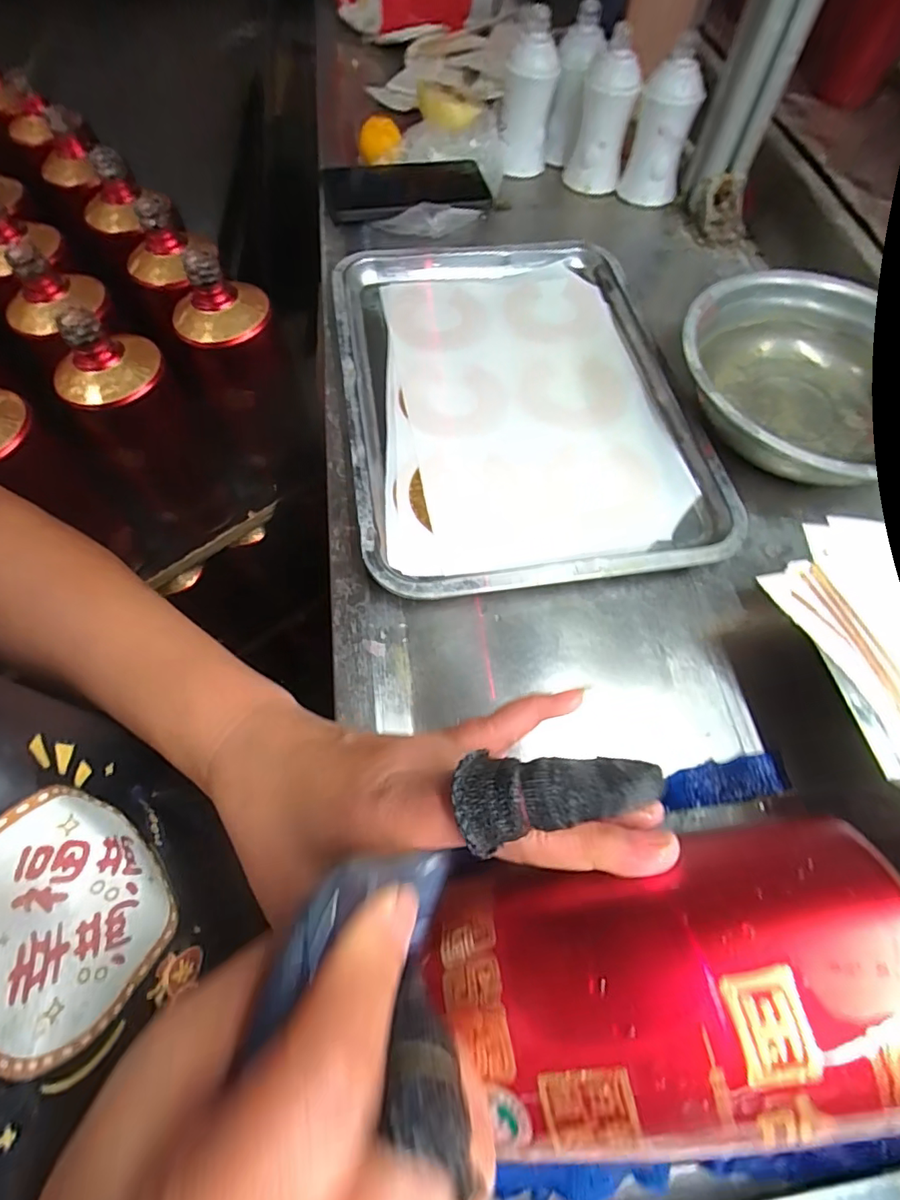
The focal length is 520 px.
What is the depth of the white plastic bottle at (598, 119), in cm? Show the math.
Edges: (625, 21), (582, 195)
Physical size ≈ 18.2 cm
Size in the image = √((625 - 582)² + (195 - 21)²) = 179 px
Depth = focal length × physical size / size in the image = 520 × 18.2 / 179 = 52.9 cm
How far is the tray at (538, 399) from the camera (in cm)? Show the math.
Edges: (354, 505), (744, 505)
Physical size ≈ 30.2 cm
Size in the image = 744 - 354 = 390 px
Depth = focal length × physical size / size in the image = 520 × 30.2 / 390 = 40.3 cm
